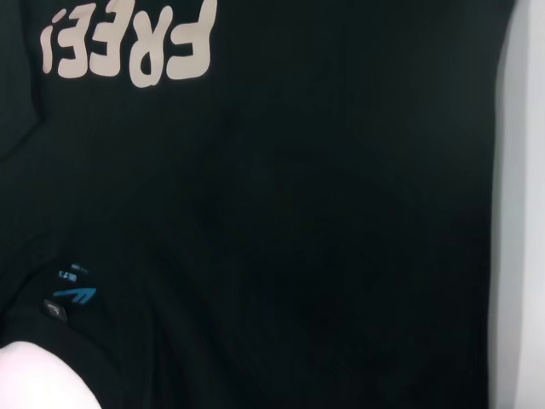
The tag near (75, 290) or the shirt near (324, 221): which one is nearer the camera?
shirt
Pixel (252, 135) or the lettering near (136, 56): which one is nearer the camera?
pixel (252, 135)
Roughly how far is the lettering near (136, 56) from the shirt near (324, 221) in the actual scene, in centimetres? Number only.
17.7
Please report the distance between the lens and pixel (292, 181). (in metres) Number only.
0.245
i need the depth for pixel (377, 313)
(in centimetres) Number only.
21.2
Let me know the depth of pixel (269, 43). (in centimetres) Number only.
26.5
